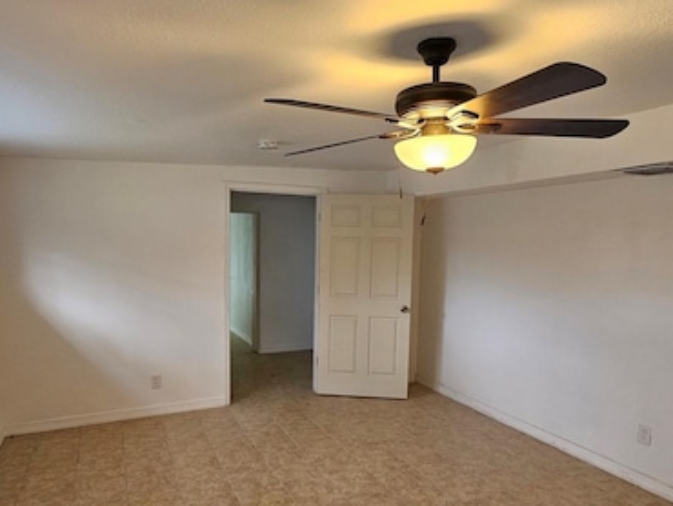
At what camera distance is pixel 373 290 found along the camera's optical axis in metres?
4.63

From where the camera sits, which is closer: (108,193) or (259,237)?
(108,193)

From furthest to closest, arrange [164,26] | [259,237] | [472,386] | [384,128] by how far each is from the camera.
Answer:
[259,237] > [472,386] > [384,128] > [164,26]

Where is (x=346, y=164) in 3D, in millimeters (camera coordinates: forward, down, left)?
(4285, -754, -83)

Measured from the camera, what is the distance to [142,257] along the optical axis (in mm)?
4035

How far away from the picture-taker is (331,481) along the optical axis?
9.84 ft

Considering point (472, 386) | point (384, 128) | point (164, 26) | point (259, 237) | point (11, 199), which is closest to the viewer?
point (164, 26)

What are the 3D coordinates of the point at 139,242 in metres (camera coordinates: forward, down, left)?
(4.02, -0.07, 1.65)

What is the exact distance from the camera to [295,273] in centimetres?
655

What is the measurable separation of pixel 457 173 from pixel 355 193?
105cm

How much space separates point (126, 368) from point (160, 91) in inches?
105

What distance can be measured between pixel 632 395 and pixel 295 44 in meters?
3.02

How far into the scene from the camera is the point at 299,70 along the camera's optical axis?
1.92 metres

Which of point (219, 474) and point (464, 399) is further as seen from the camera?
point (464, 399)

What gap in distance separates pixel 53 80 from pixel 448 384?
407 centimetres

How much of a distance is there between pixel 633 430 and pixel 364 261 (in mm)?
2507

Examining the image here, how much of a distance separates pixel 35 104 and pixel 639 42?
253 cm

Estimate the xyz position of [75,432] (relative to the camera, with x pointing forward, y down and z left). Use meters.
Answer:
(3.71, 1.43, 2.08)

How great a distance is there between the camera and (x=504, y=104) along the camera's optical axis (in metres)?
1.53

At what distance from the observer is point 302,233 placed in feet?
21.5

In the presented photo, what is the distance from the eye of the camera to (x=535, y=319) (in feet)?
12.6

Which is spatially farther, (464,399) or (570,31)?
(464,399)

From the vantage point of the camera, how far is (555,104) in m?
2.41
